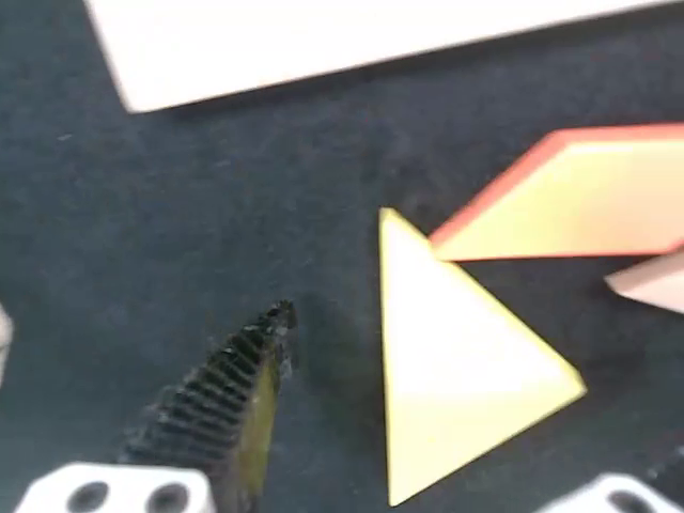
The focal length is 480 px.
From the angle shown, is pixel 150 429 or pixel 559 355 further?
pixel 559 355

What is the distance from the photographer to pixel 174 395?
0.306ft

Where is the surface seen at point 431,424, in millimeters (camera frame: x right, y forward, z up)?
(26, 134, -48)

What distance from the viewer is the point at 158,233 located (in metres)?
0.119

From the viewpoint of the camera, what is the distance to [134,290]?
12.9 cm

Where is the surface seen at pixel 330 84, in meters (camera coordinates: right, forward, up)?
(-0.001, 0.102, 0.034)

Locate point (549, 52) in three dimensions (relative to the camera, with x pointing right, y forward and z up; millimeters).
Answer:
(43, 97, 39)

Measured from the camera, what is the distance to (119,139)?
0.355 ft

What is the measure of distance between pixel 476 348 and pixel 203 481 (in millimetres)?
74

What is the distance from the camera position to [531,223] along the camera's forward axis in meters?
0.102

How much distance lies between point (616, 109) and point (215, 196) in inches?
3.51

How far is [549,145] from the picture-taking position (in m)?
0.101

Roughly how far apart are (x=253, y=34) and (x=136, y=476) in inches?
3.19

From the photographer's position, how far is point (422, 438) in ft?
0.448

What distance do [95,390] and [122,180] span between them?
7.3cm

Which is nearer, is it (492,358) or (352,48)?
(352,48)

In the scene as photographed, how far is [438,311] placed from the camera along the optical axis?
0.118 meters

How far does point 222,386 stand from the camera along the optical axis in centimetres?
9.7

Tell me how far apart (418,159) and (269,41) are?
0.040 m

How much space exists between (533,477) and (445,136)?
0.370ft
